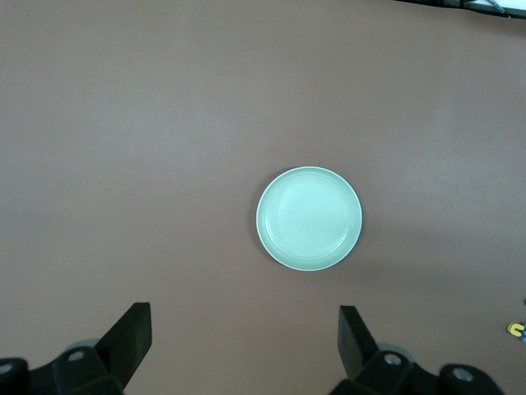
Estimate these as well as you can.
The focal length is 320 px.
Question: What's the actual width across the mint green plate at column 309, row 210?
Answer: About 19.9 centimeters

